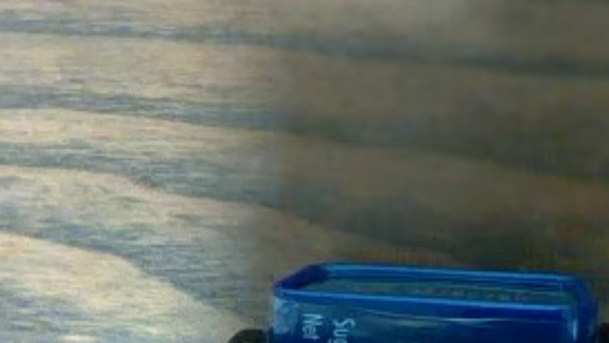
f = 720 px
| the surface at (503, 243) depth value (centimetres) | 10 |
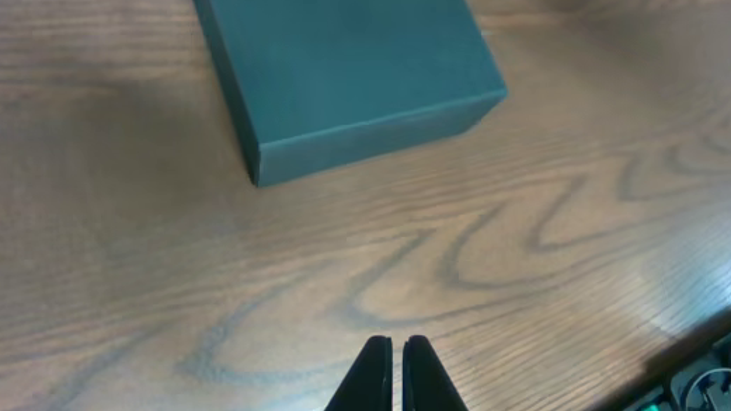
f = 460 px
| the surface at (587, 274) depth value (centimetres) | 44 |
